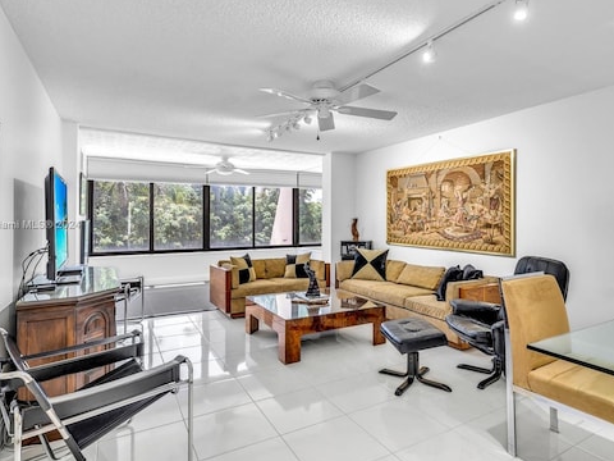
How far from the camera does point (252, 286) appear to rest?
5573mm

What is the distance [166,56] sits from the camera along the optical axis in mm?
2901

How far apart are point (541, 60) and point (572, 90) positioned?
965 mm

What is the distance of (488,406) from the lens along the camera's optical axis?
8.97 ft

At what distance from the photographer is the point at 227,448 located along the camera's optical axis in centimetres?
233

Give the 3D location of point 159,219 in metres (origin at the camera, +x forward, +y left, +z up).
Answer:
(8.52, 3.24, 0.25)

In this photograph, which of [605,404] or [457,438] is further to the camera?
[457,438]

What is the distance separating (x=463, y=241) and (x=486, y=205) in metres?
0.58

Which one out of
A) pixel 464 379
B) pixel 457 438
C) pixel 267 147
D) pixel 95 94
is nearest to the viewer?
pixel 457 438

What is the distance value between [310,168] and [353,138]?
360cm

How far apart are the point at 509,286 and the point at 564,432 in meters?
1.12

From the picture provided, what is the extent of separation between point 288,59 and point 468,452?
291 cm

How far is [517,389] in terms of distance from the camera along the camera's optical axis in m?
2.13

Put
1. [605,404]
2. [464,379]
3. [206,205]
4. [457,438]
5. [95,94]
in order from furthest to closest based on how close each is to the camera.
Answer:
[206,205] → [95,94] → [464,379] → [457,438] → [605,404]

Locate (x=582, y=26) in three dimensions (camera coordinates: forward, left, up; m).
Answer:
(2.31, -1.76, 1.30)

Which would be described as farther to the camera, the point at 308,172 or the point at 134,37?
the point at 308,172

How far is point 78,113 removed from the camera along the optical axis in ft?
14.7

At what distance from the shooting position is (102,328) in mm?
2871

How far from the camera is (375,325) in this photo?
4141 millimetres

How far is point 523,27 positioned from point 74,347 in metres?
3.42

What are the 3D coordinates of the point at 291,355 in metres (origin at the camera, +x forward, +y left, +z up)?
(3.64, 0.14, -1.19)

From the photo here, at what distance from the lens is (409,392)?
2987mm

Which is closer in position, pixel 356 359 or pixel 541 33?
pixel 541 33
